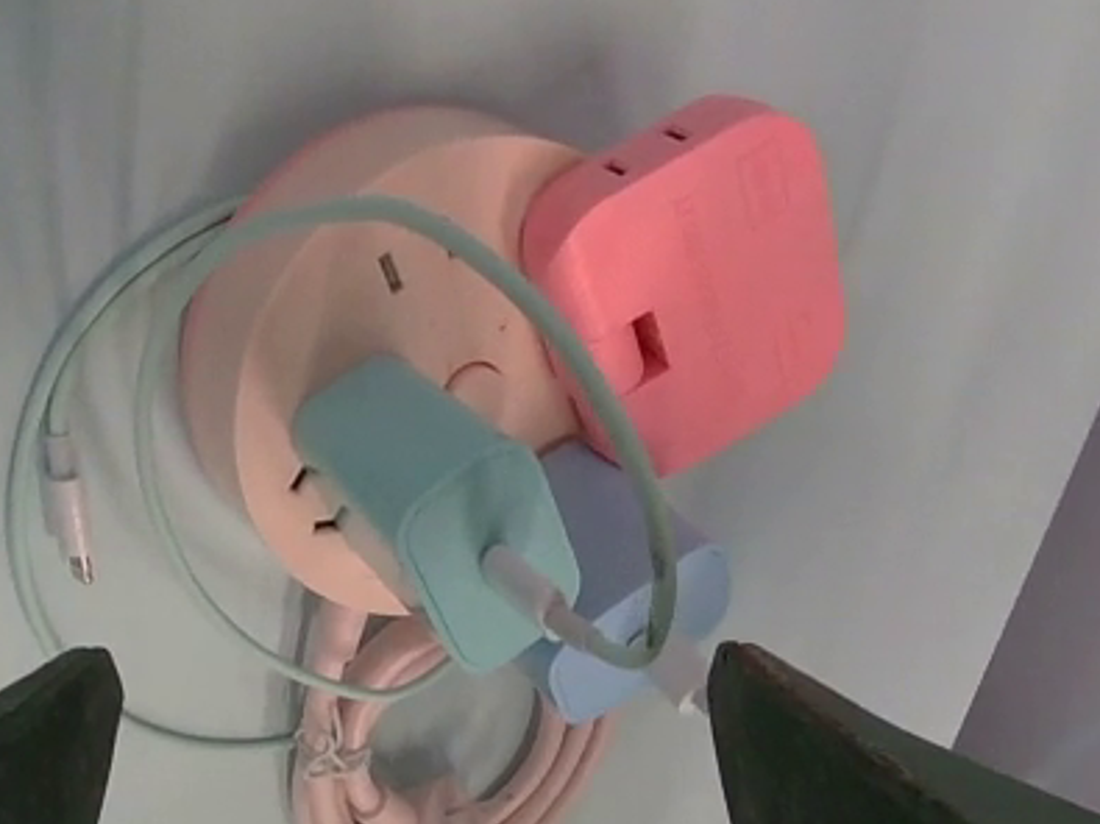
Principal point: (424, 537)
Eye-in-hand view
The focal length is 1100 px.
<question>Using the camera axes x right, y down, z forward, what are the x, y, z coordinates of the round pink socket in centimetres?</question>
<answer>[-2.3, -3.4, 19.4]</answer>
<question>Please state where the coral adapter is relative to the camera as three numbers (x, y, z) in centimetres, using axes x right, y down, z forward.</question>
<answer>[4.9, -4.4, 19.8]</answer>
